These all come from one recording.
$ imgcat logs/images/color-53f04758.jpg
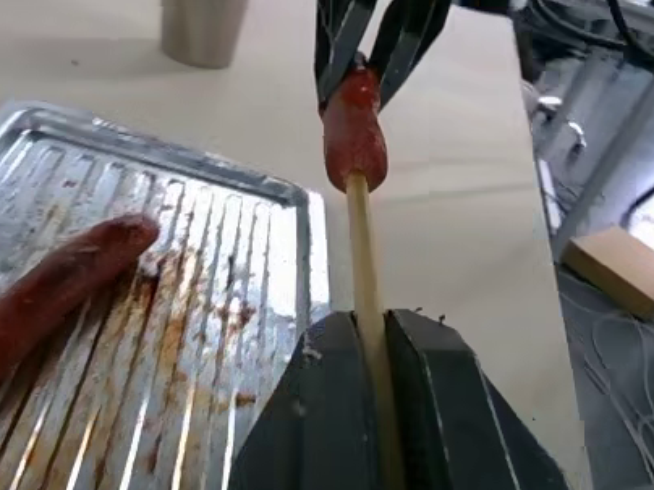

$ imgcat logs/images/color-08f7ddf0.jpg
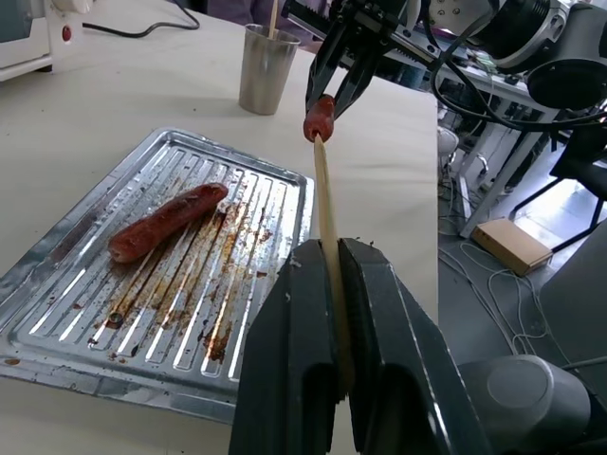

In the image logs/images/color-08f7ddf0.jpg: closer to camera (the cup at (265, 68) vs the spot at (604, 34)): the spot at (604, 34)
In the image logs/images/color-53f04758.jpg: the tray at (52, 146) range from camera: 270 mm
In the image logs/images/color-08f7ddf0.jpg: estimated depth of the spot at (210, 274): 215 mm
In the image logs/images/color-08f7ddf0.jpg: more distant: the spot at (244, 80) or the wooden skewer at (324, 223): the spot at (244, 80)
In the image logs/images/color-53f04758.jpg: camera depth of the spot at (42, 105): 292 mm
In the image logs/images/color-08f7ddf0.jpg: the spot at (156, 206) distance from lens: 252 mm
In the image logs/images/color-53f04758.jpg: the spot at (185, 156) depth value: 286 mm
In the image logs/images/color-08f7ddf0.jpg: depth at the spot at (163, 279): 202 mm
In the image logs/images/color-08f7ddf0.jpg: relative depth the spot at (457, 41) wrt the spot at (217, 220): 39 mm
